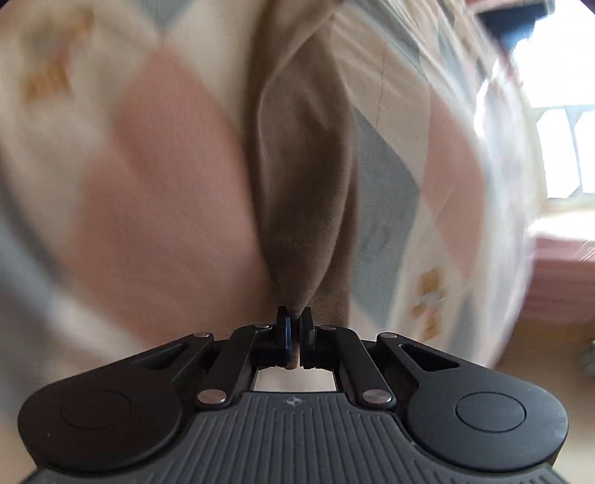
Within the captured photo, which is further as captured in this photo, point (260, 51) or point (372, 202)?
point (372, 202)

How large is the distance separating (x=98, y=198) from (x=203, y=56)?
0.111m

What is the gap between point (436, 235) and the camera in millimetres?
265

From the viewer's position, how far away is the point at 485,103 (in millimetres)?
496

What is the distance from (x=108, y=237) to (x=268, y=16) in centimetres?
19.9

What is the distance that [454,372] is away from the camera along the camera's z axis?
6.2cm

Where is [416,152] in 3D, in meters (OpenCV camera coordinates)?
(0.117, -0.099, 0.243)

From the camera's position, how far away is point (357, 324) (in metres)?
0.227

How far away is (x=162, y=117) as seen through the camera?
135 millimetres

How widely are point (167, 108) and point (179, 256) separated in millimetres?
87

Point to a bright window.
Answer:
(565,148)

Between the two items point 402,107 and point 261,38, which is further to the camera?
point 402,107

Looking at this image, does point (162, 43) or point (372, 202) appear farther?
point (372, 202)

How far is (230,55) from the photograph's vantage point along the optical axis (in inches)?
6.05

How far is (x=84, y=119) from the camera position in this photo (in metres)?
0.108

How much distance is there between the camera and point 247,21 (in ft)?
0.514

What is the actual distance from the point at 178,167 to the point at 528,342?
1.819 m

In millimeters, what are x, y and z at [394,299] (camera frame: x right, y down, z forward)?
(91, 41, 245)
